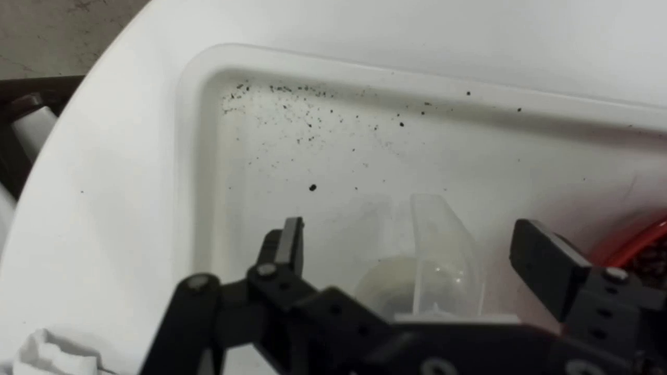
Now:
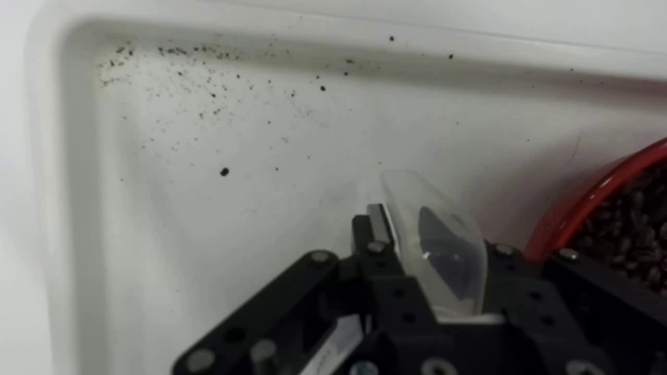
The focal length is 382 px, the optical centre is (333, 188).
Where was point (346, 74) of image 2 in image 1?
[423, 113]
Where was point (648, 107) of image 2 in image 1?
out of view
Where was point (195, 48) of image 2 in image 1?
[299, 87]
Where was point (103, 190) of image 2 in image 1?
[216, 195]
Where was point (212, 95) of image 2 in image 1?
[309, 125]
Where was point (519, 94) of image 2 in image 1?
[579, 140]
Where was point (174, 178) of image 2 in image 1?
[272, 190]
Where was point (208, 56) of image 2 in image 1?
[308, 94]
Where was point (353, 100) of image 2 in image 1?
[427, 136]
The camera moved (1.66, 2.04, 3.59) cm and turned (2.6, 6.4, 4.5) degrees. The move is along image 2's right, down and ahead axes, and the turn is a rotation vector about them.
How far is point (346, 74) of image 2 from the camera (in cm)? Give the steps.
Match in image 1: (423, 113)
Lens distortion: small
Without the rotation = (423, 113) rotated by (-2.6, -6.4, -4.5) degrees = (373, 127)
Parallax in y = 127 - 74 = 53 px
Pixels from centre = 127 - 188 = -61 px
Depth = (focal length · move down - pixels from centre · move ahead) / parallax = (382 · 2.04 - (-61) · 3.59) / 53 = (779.28 - (-218.99)) / 53 = 998.27 / 53 = 18.8 cm
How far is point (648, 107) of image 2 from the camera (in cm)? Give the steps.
Match in image 1: out of view, so can't triangulate
Estimated depth ≈ 19.4 cm
